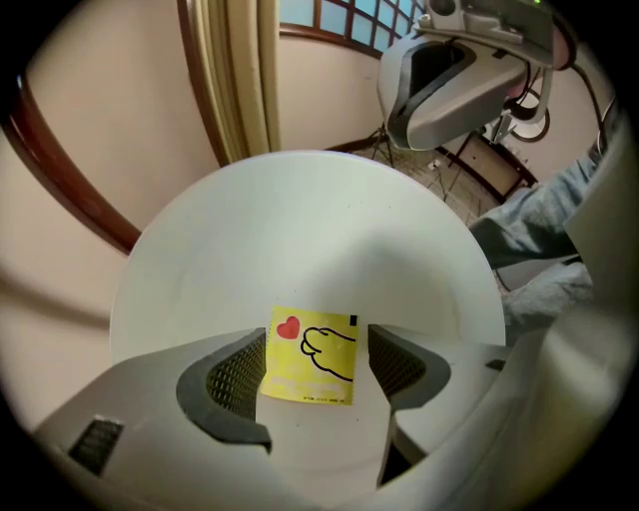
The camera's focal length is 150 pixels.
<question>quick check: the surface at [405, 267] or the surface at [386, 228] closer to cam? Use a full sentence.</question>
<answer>For the surface at [405, 267] versus the surface at [386, 228], closer to the camera is the surface at [405, 267].</answer>
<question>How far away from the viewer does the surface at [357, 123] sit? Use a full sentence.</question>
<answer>The distance from the camera to the surface at [357, 123] is 111.5cm.</answer>
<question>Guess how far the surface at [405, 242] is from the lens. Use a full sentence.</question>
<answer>The distance from the camera to the surface at [405, 242] comes out to 14.9cm.</answer>
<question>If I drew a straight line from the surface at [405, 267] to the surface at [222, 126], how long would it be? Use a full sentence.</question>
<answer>Measured in 3D, the distance from the surface at [405, 267] to the surface at [222, 126] is 70.8cm.</answer>
